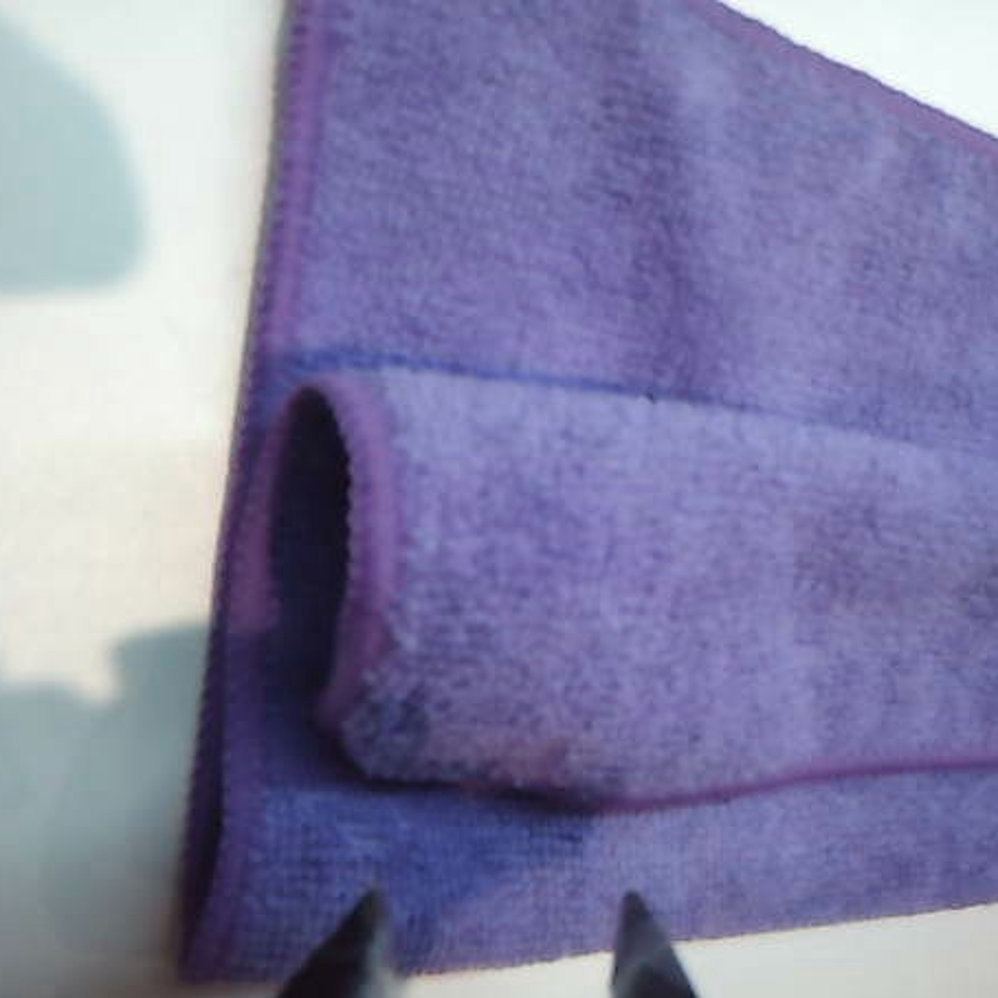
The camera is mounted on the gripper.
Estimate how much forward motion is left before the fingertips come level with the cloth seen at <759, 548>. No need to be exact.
0.06 m
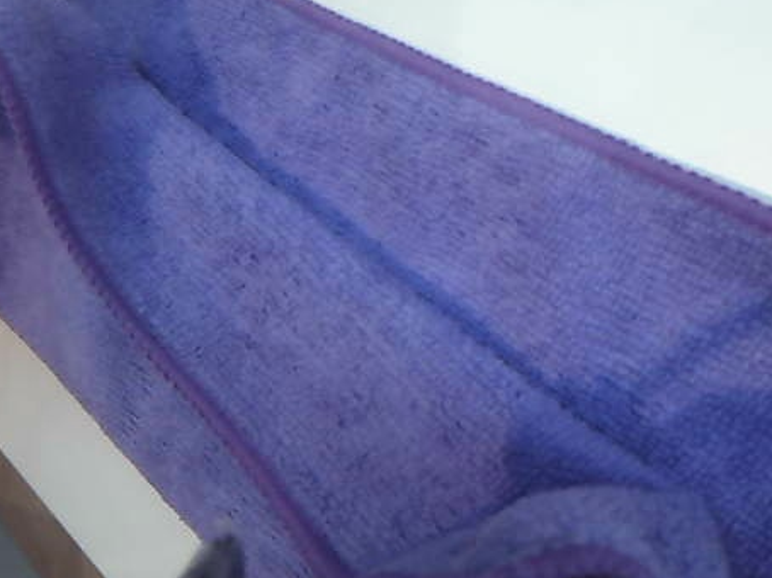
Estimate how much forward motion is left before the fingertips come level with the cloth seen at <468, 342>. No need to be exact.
0.07 m
